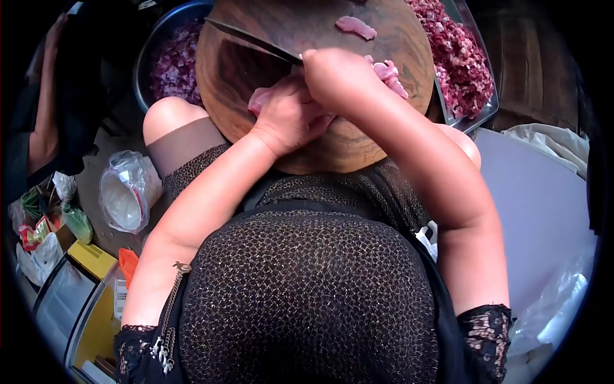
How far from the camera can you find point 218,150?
0.31 m

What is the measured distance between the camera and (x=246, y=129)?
0.33 m

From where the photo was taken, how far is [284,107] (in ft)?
0.85

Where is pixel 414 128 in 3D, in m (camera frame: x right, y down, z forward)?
(0.114, -0.059, 0.173)

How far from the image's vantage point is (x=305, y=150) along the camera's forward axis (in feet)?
1.15

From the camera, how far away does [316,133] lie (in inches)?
11.83

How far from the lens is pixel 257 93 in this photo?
11.73 inches

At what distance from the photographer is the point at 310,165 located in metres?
0.36

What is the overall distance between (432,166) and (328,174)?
218mm

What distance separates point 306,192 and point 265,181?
0.09m

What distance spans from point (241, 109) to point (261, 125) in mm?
66

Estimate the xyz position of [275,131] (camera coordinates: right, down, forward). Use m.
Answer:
(-0.041, -0.077, 0.273)

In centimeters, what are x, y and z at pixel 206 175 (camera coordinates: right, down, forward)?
(-13.7, -1.4, 25.1)

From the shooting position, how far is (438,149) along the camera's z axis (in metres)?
0.17

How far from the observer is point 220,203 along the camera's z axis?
0.769 ft

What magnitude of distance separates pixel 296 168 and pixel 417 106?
278 mm

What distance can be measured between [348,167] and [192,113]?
0.29 meters

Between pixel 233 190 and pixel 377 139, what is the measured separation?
0.615ft
